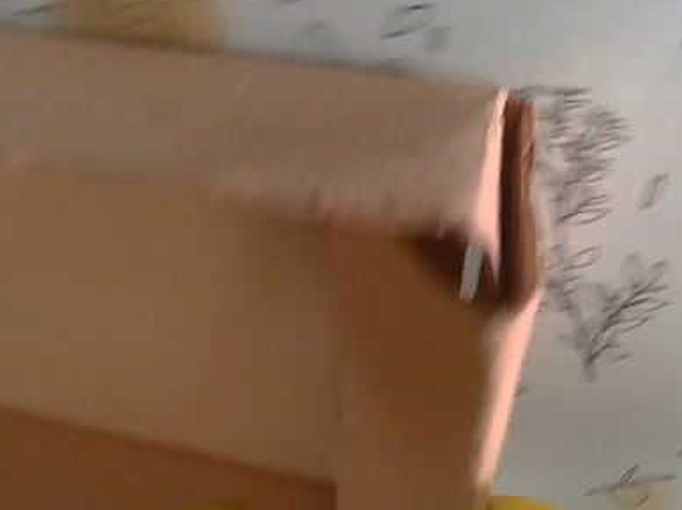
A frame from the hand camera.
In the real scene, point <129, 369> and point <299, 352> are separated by 38 millimeters, point to point.
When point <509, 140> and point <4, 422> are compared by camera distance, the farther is point <4, 422>.
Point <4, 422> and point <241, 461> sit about 54 millimeters from each other.
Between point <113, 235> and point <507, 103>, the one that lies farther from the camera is point <113, 235>.
